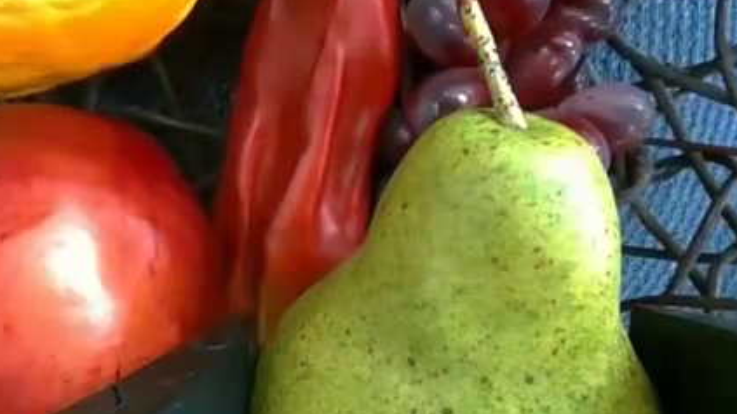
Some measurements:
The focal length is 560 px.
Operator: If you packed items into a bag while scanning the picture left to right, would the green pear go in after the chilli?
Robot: Yes
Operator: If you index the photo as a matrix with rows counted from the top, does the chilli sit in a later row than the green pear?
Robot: No
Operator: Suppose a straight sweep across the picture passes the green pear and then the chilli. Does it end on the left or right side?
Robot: Left
